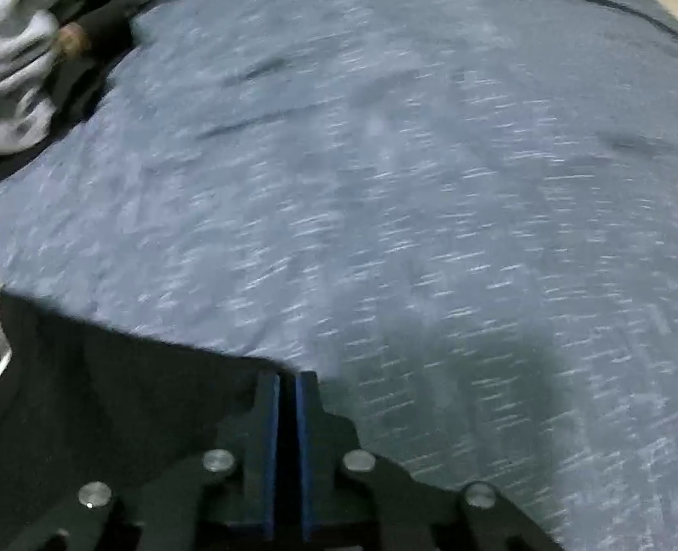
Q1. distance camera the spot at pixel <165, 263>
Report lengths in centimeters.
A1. Approx. 16.8 cm.

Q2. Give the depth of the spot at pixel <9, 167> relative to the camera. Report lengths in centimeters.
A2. Approx. 20.1 cm.

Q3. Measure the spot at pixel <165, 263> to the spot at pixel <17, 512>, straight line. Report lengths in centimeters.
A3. Approx. 13.5 cm.

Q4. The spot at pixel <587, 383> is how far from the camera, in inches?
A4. Approx. 5.7 in.

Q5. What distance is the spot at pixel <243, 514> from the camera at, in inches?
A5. Approx. 2.4 in.

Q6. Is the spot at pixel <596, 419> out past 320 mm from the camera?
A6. No.

